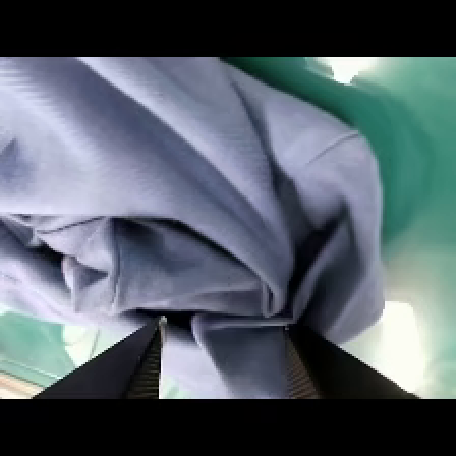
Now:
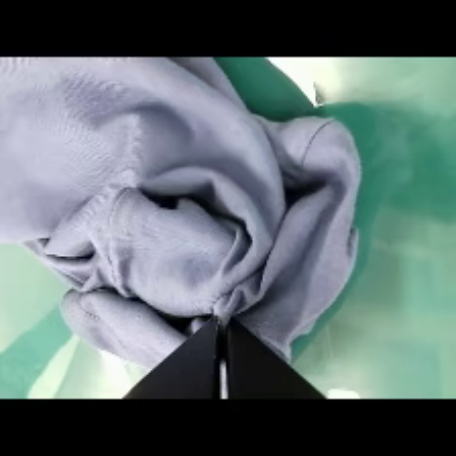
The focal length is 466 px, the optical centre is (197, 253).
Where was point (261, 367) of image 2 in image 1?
on the gripper
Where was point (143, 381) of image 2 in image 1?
on the gripper
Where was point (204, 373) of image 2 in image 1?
on the gripper
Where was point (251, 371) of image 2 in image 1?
on the gripper
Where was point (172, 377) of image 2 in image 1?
on the gripper
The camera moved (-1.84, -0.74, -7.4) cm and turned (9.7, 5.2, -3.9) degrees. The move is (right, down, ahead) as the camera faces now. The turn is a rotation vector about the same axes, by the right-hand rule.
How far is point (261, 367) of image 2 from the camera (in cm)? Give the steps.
Same point in image 1: it moves with the camera, so can't triangulate
Depth by eye: about 11.8 cm
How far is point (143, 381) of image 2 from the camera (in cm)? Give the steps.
Same point in image 1: it moves with the camera, so can't triangulate
Depth by eye: about 11.2 cm
